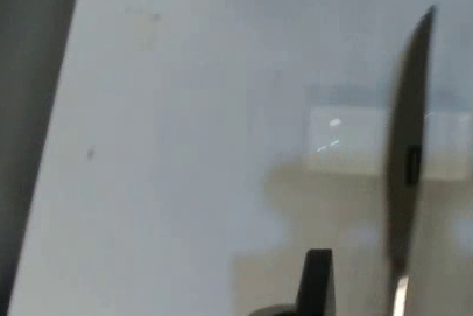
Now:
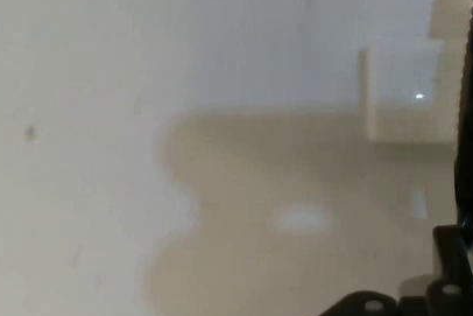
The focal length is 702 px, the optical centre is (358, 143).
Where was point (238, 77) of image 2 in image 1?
[229, 124]
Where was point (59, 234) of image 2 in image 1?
[108, 224]
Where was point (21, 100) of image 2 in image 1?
[89, 133]
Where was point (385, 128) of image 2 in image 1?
[320, 163]
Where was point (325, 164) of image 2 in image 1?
[283, 186]
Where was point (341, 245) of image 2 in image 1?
[291, 242]
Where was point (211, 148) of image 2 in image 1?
[209, 171]
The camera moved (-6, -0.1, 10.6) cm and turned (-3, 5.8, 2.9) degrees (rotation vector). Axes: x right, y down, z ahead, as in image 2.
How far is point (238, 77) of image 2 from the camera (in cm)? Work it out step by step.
Same point in image 1: (229, 124)
Lens distortion: small
Without the rotation = (229, 124) rotated by (3, -5.8, -2.9) degrees = (152, 95)
Disparity in x = 152 - 238 = -86 px
Pixels from centre = 152 - 358 = -206 px
Depth = (focal length × move right - pixels from centre × move ahead) / disparity = (702 × (-6) - (-206) × 10.6) / (-86) = (-4212 - (-2183.6)) / (-86) = -2028.4 / (-86) = 23.6 cm
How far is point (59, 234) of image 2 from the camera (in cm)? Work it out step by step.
Same point in image 1: (108, 224)
Lens distortion: small
Without the rotation = (108, 224) rotated by (3, -5.8, -2.9) degrees = (30, 204)
Disparity in y = 204 - 234 = -30 px
Pixels from centre = 204 - 143 = 61 px
Depth = (focal length × move down - pixels from centre × move ahead) / disparity = (702 × (-0.1) - 61 × 10.6) / (-30) = (-70.2 - 646.6) / (-30) = -716.8 / (-30) = 23.9 cm
